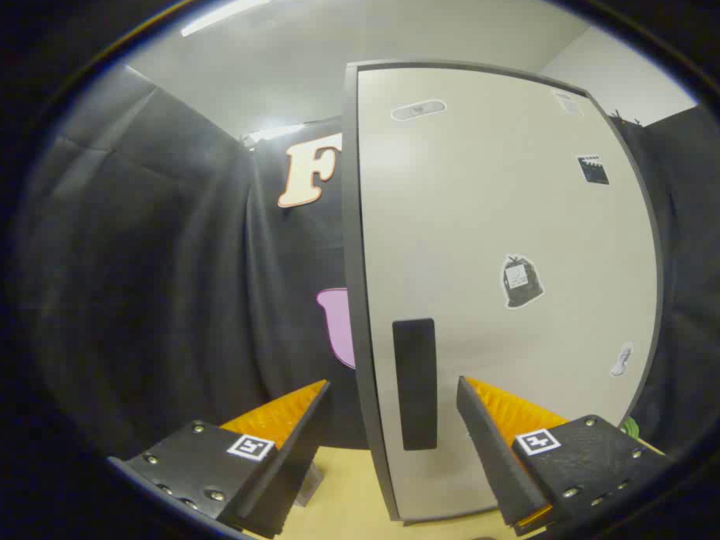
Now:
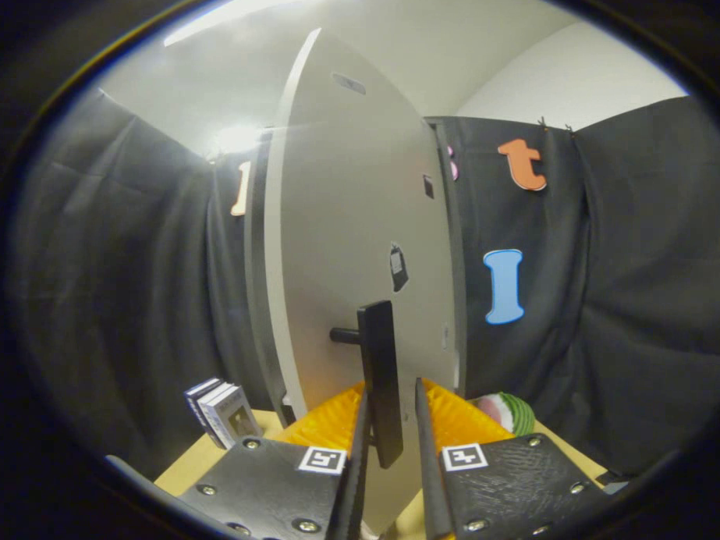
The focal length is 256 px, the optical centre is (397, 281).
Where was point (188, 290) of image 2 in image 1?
[224, 297]
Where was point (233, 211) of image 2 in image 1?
[281, 202]
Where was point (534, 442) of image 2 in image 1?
on the gripper
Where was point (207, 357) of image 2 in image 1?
[247, 382]
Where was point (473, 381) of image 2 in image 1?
hidden
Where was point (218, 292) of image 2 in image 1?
[262, 299]
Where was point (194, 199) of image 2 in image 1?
[231, 185]
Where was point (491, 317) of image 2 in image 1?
hidden
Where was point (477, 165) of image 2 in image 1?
hidden
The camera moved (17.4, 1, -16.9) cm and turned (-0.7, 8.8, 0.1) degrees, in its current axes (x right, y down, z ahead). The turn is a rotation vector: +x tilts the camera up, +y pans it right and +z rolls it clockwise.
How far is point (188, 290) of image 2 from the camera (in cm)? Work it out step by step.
Same point in image 1: (224, 297)
Lens distortion: too large to triangulate
Estimated depth: about 79.8 cm
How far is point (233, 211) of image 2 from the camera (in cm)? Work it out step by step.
Same point in image 1: (281, 202)
Lens distortion: too large to triangulate
Estimated depth: about 89.9 cm
